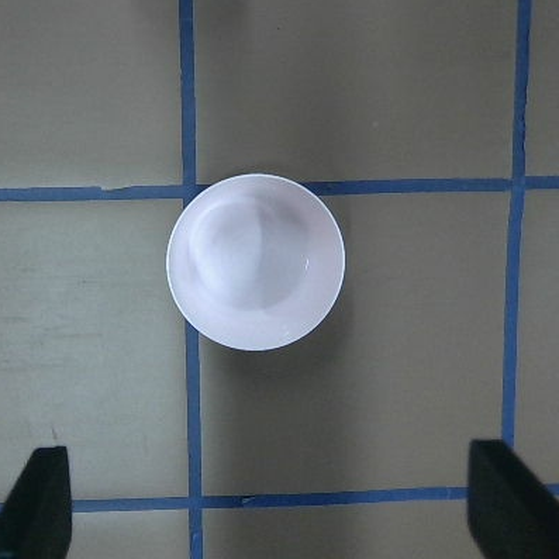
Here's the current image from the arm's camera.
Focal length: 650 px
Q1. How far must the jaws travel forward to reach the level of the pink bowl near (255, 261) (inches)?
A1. 12.6

